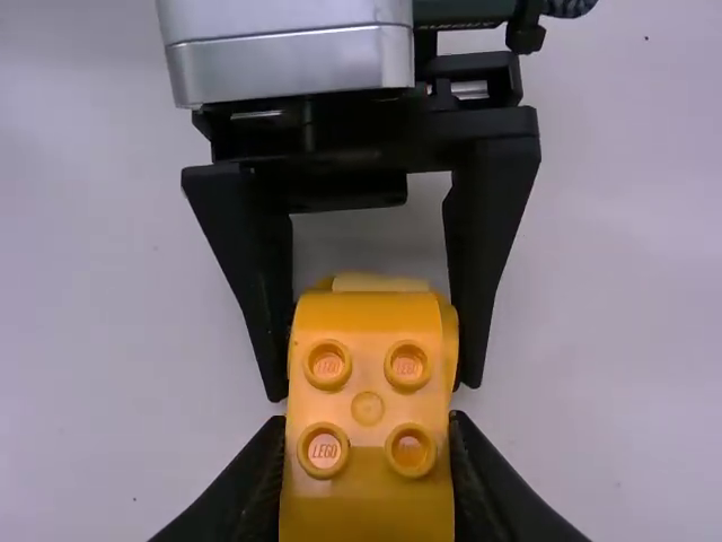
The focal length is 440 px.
The scene depth at the surface at 309,427 is 8.2 centimeters.
The surface at 143,383 appears at a camera distance of 16.5 centimeters.
Depth comparison of the surface at 538,308 and the surface at 405,505: the farther is the surface at 538,308.
